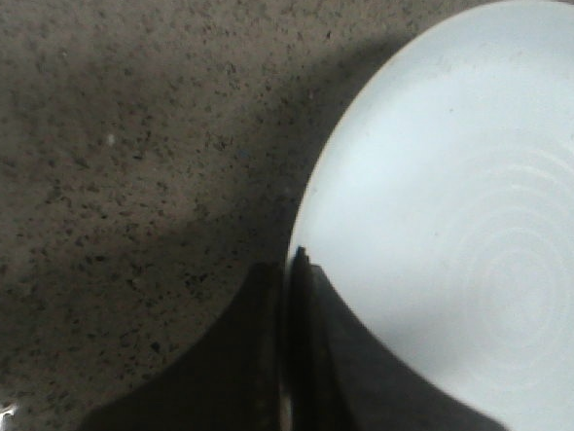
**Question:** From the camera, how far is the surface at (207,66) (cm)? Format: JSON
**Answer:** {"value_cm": 16.7}

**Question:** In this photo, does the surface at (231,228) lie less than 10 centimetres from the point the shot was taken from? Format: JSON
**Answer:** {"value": false}

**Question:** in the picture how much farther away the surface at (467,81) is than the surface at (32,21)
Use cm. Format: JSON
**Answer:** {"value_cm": 2.7}

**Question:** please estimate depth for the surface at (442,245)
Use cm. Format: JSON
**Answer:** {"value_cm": 17.4}

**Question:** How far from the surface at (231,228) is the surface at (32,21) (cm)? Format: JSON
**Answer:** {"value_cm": 9.0}

